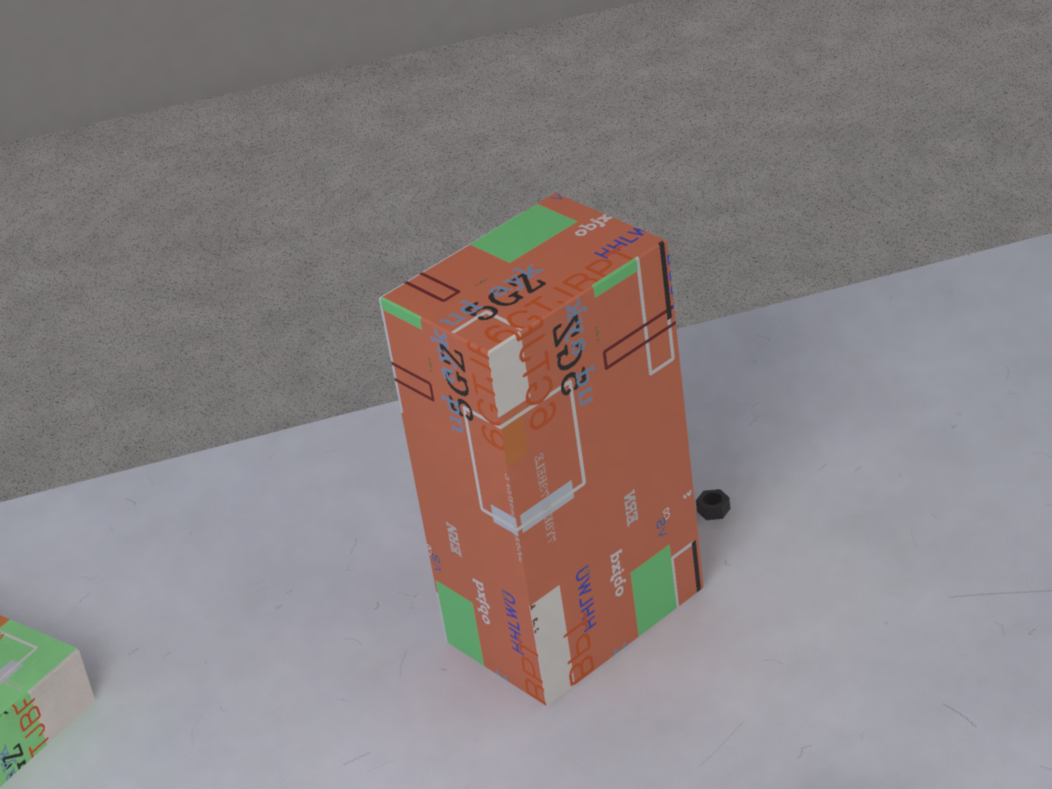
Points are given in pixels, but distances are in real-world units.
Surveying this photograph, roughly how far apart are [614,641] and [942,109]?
216.4 centimetres

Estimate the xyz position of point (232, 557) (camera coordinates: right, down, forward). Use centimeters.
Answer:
(-13.1, 7.3, 99.7)

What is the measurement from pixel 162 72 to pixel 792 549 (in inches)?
94.75

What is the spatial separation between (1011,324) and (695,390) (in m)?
0.155

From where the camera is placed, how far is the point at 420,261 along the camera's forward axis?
9.220ft

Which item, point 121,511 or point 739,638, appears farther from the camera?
point 121,511

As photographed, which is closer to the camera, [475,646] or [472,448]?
[472,448]

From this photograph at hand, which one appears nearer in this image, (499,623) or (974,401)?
(499,623)

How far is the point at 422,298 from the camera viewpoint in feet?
2.716

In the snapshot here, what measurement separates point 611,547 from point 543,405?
0.284ft

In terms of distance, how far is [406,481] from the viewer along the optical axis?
102.6 centimetres

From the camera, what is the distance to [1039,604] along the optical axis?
90.6cm

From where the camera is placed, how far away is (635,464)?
2.874ft

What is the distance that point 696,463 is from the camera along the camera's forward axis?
3.314ft

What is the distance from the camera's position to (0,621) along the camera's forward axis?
0.935 m

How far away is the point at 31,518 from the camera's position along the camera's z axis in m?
1.040

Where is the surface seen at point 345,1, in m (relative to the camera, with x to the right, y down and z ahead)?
(-0.259, -0.565, 3.219)
